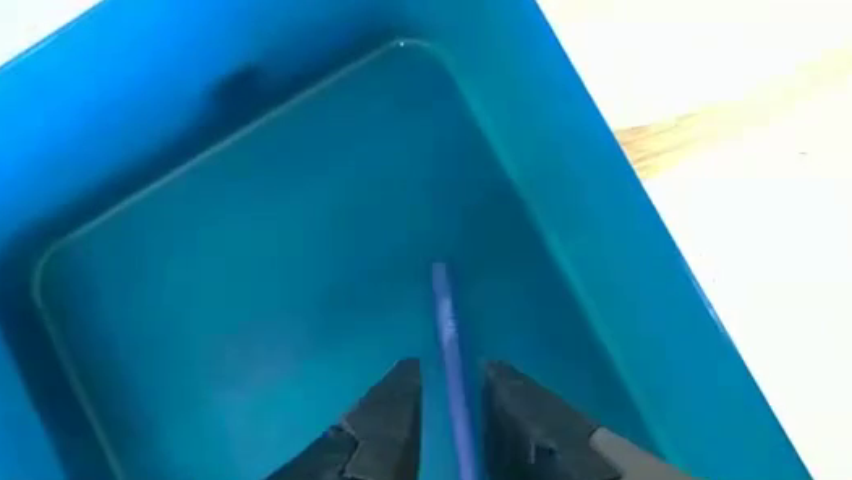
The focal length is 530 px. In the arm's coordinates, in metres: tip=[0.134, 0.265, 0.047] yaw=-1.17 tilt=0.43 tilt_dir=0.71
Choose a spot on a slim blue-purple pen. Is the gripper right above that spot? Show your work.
Slim blue-purple pen: pixel (452, 362)
Where the gripper would land: (468, 364)
Gap right in the picture ≈ -0.005 m
Gap up in the picture ≈ 0.001 m
Picture right, in the arm's axes = (cos(yaw), sin(yaw)) = (cos(-1.17), sin(-1.17)) = (0.390, -0.921)
Picture up, in the arm's axes = (-sin(yaw), cos(yaw)) = (0.921, 0.390)
Move = gap right × picture right + gap up × picture up = -0.005 × (0.390, -0.921) + 0.001 × (0.921, 0.390) = (-0.001, 0.005) m
New position = tip + move = (0.134, 0.265) + (-0.001, 0.005) = (0.133, 0.270) m
Length of the move = √((-0.001)² + 0.005²) = 0.005 m
Lined up (within 0.02 m)? 0.005 < 0.02, so yes
